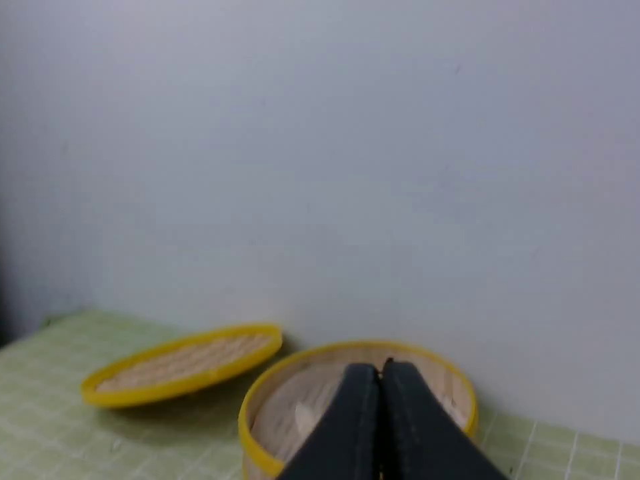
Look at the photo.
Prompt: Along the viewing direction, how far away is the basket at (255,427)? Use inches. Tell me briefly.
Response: The basket at (255,427) lies at roughly 26.1 in from the camera.

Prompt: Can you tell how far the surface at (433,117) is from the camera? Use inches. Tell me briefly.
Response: In camera coordinates, the surface at (433,117) has a depth of 26.2 in.

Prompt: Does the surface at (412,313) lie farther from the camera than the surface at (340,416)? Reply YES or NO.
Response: YES

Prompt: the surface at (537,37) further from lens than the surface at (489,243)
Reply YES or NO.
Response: NO

